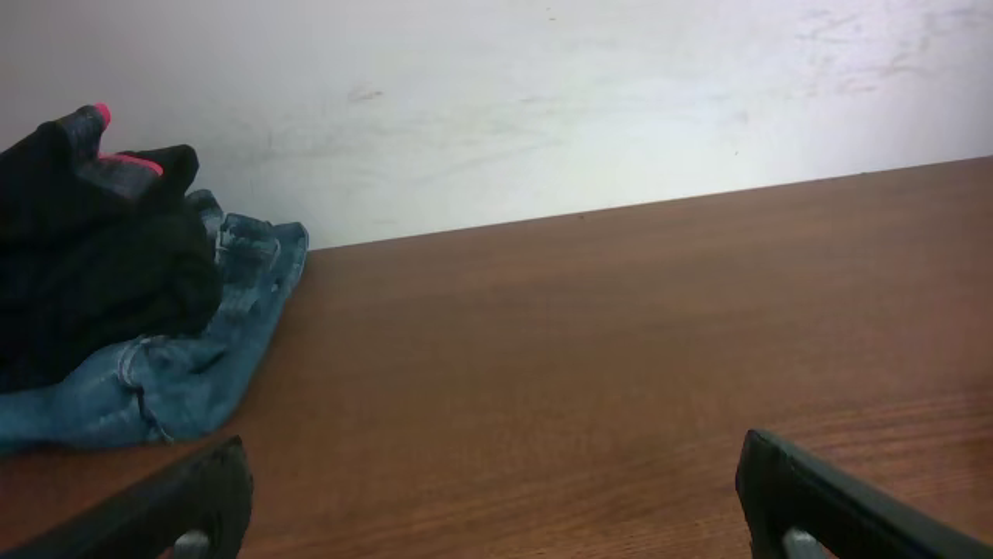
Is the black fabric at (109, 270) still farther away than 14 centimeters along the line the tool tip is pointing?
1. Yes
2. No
1. Yes
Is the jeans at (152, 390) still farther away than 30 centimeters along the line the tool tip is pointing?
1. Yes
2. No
2. No
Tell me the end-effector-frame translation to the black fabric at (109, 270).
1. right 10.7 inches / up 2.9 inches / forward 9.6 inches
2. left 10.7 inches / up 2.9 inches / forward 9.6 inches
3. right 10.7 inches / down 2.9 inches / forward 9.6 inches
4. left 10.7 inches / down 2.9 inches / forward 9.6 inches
4. left 10.7 inches / down 2.9 inches / forward 9.6 inches
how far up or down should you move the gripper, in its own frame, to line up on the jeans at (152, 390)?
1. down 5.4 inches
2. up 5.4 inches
1. down 5.4 inches
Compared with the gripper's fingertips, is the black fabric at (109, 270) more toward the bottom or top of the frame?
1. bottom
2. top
2. top
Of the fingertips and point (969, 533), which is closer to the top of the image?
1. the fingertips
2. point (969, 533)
1. the fingertips
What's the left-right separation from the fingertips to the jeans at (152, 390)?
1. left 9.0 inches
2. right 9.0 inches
1. left 9.0 inches
